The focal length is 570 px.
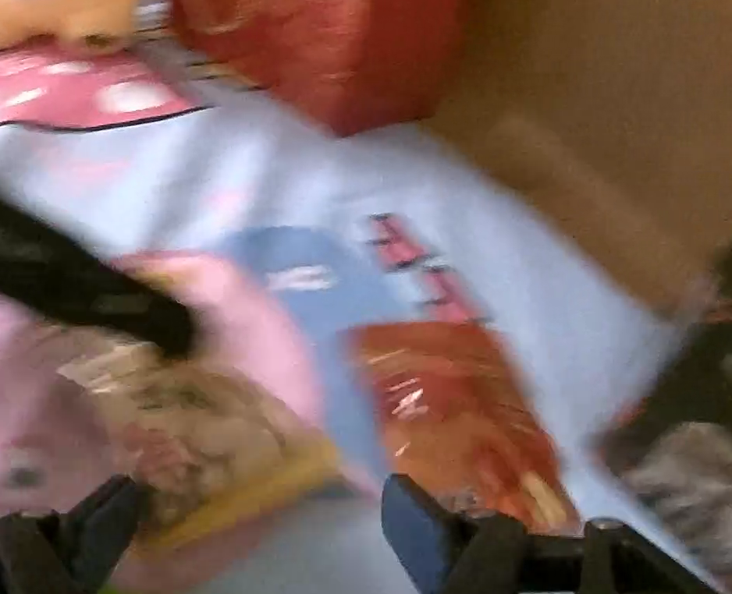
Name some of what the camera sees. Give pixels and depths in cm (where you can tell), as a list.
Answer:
- pistachio bag (196,426)
- orange packet (461,426): 17.9 cm

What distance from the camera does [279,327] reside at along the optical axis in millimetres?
205

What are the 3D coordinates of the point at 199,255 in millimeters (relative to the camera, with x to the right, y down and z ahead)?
(-64, -17, 220)

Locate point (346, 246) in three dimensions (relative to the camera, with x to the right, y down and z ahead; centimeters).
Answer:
(-0.8, -2.2, 25.0)

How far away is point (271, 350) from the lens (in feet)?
0.647

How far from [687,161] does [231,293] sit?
0.253 metres

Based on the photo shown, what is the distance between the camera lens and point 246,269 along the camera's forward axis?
0.222 meters

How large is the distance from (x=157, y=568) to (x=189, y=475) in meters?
0.027

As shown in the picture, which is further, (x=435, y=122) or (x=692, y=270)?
(x=435, y=122)

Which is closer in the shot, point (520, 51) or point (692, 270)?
point (692, 270)

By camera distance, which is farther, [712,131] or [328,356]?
[712,131]

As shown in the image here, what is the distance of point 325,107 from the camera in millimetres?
320

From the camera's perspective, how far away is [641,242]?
0.311m

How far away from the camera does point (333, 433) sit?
0.590 ft

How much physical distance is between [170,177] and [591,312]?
0.209 meters

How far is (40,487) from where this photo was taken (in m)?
0.138

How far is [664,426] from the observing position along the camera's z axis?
0.573 ft

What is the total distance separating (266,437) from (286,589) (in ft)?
0.138
